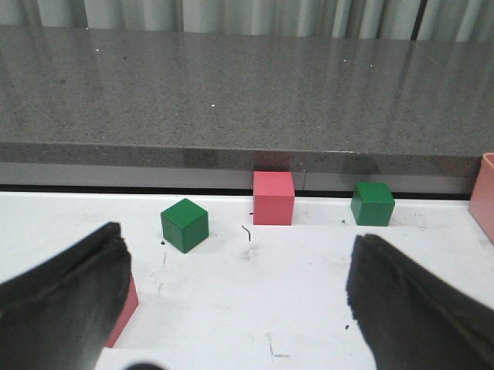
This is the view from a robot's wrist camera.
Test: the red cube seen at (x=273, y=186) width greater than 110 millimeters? no
